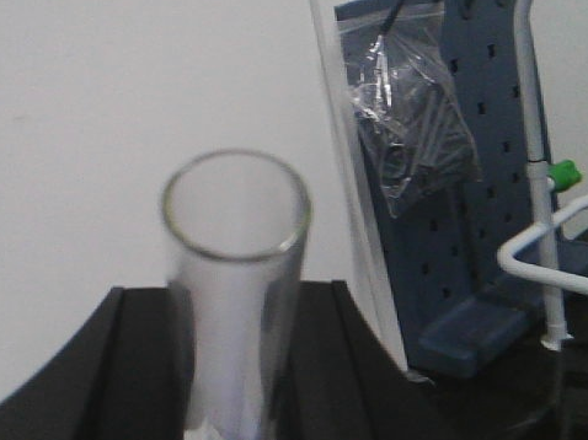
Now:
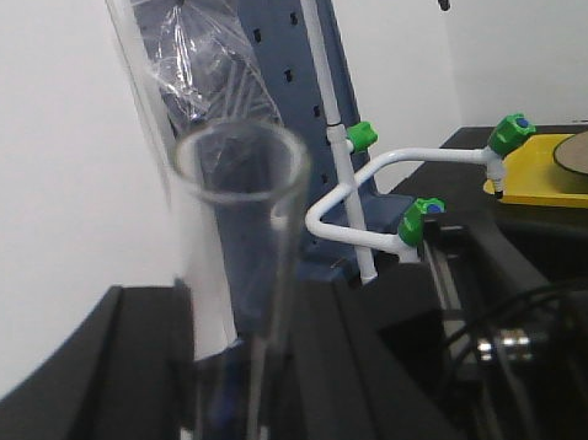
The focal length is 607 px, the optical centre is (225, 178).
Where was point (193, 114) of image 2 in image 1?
[391, 141]
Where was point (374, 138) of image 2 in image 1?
[578, 178]
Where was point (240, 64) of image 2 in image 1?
[439, 93]
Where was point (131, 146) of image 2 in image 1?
[323, 166]
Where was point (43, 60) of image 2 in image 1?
[257, 80]
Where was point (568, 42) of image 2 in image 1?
out of view
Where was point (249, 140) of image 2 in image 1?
moved
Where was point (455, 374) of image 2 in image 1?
out of view
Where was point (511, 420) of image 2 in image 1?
out of view
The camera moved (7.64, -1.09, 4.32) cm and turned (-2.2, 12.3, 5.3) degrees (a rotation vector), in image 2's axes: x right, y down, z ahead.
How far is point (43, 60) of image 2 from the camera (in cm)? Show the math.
In image 1: (257, 80)
Lens distortion: small
Without the rotation = (257, 80) rotated by (2.2, -12.3, -5.3) degrees = (115, 58)
Disparity in x = 115 - 43 = 72 px
Pixels from centre = 115 - 225 = -110 px
Depth = (focal length * move right - pixels from centre * move ahead) / disparity = (607 * 7.64 - (-110) * 4.32) / 72 = (4637.48 - (-475.2)) / 72 = 5112.68 / 72 = 71.0 cm
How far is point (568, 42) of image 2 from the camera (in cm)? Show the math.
In image 1: out of view, so can't triangulate
Estimated depth ~ 126.2 cm
